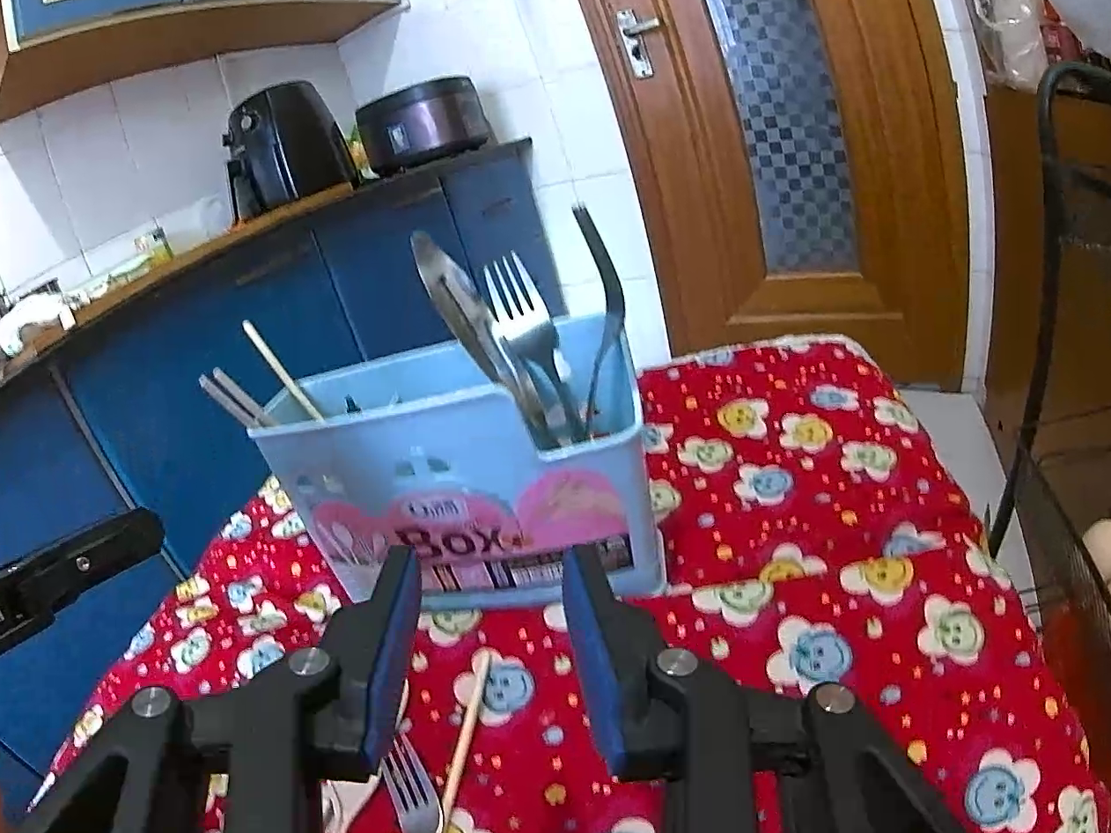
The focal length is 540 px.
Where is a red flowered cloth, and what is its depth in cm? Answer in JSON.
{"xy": [821, 541], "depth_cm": 24.6}
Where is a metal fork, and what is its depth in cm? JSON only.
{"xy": [410, 788], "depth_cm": 19.7}
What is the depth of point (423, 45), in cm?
127.3
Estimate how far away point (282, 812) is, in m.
0.048
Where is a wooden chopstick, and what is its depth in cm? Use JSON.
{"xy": [484, 657], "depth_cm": 25.2}
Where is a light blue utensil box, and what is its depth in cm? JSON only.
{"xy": [435, 466], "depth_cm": 23.5}
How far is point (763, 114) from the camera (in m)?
0.983
